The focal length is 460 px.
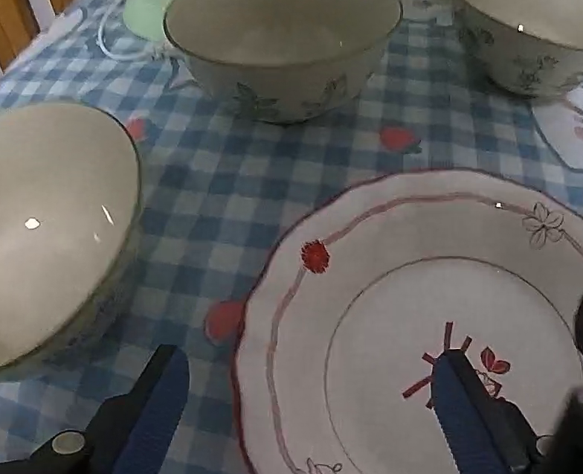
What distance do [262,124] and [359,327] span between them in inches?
5.49

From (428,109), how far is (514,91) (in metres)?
0.075

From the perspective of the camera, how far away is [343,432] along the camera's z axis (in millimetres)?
162

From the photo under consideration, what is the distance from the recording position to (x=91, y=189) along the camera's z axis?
0.584 ft

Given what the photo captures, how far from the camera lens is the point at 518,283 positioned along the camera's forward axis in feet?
0.628

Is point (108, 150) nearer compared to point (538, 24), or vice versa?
point (108, 150)

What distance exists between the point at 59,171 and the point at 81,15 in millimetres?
277

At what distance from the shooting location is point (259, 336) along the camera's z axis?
0.160 m

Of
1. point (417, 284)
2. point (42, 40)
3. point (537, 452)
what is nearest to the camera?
point (537, 452)

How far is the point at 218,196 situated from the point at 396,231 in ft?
0.313

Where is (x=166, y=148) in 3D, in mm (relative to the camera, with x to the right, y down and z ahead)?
(-73, -52, 258)

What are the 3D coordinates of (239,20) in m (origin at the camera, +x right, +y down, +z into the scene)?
(-0.032, -0.132, 0.256)

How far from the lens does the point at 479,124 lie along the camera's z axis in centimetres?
26.2

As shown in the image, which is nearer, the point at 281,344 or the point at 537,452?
the point at 537,452

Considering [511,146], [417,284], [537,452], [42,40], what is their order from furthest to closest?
1. [42,40]
2. [511,146]
3. [417,284]
4. [537,452]

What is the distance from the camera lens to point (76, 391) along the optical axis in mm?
179

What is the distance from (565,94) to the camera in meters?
0.282

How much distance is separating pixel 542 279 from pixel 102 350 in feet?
0.666

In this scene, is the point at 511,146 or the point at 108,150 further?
the point at 511,146

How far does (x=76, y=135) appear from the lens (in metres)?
0.176

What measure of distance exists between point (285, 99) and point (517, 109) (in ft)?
0.554

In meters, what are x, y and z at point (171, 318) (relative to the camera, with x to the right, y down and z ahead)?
(-0.054, 0.036, 0.199)

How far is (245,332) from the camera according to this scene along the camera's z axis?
0.159 meters
